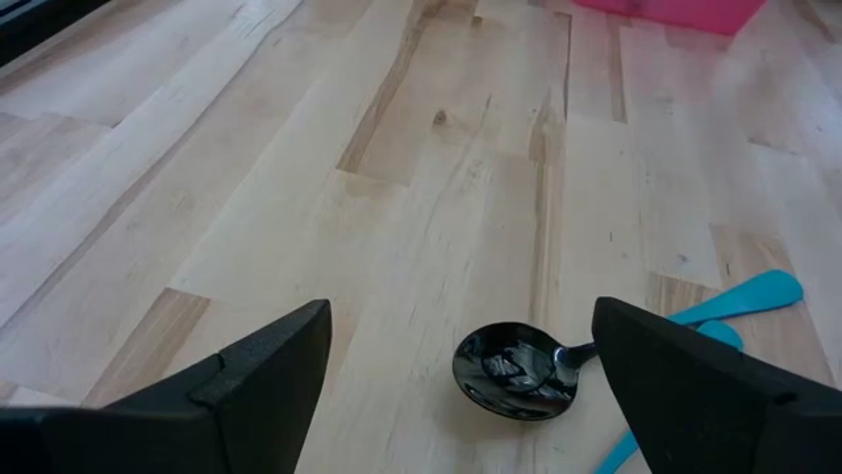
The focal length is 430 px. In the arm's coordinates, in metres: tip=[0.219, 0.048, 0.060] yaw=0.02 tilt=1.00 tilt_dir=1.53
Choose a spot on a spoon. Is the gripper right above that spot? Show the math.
Spoon: pixel (516, 369)
Going straight down, the gripper lands at: (433, 405)
Offset right in the picture ≈ 0.029 m
Offset up in the picture ≈ 0.007 m
Picture right, in the arm's axes = (cos(yaw), sin(yaw)) = (cos(0.02), sin(0.02)) = (1.000, 0.020)
Picture up, in the arm's axes = (-sin(yaw), cos(yaw)) = (-0.020, 1.000)
Move = offset right * picture right + offset up * picture up = 0.029 * (1.000, 0.020) + 0.007 * (-0.020, 1.000) = (0.029, 0.008) m
Goal = tip + move = (0.219, 0.048) + (0.029, 0.008) = (0.248, 0.056) m
Distance to move = sqrt(0.029^2 + 0.008^2) = 0.030 m
Lined up (within 0.02 m)? 0.030 >= 0.02, so no
